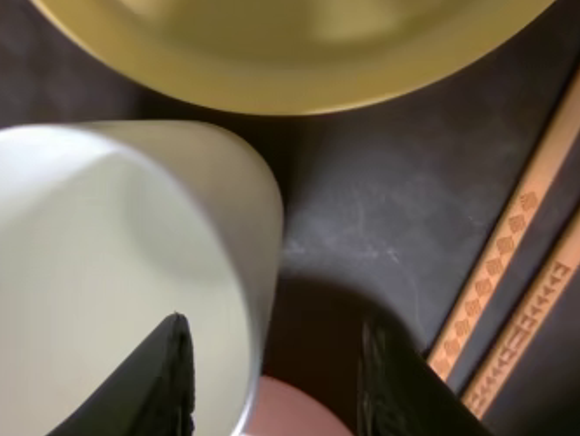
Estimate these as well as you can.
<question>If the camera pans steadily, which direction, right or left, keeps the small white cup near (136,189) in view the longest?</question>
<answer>Left.</answer>
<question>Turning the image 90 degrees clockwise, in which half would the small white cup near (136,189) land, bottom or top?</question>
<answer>Top.</answer>
